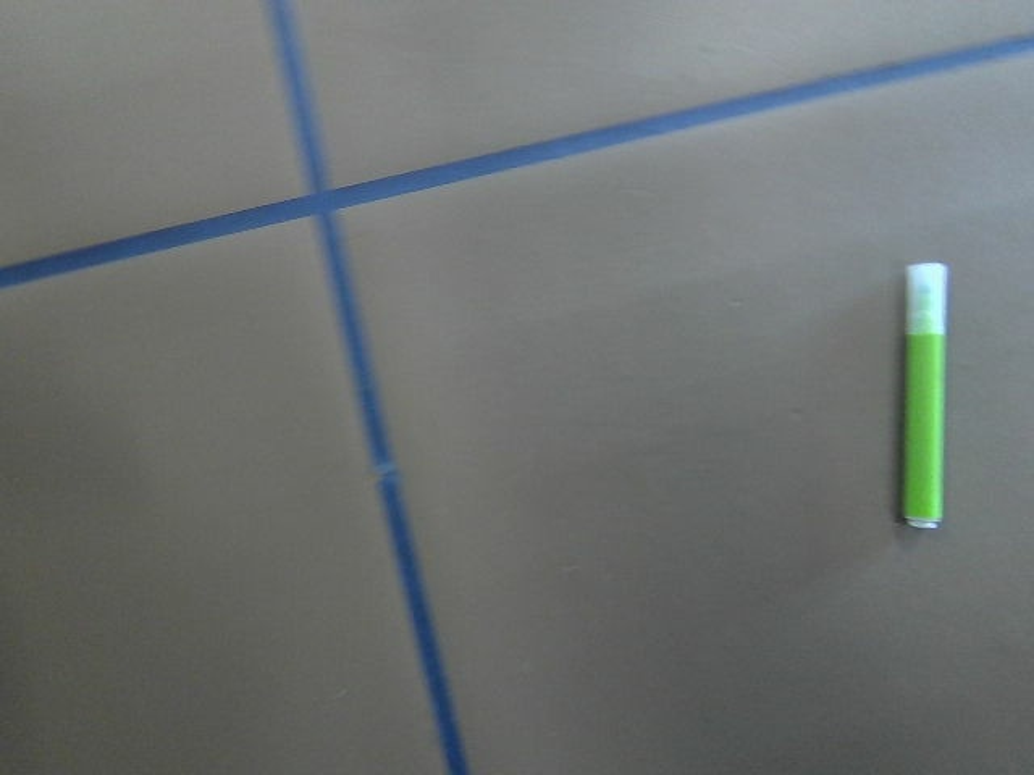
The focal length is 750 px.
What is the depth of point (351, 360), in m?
0.368
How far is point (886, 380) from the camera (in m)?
0.386
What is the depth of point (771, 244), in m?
0.384
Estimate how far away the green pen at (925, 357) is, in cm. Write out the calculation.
True span ~ 13.5 cm
Edge pixels: (921, 527), (928, 264)
Span in pixels = sqrt((928 - 921)**2 + (527 - 264)**2) = 263 px
Depth = focal length * true span / span in pixels = 750 * 13.5 / 263 = 38.5 cm
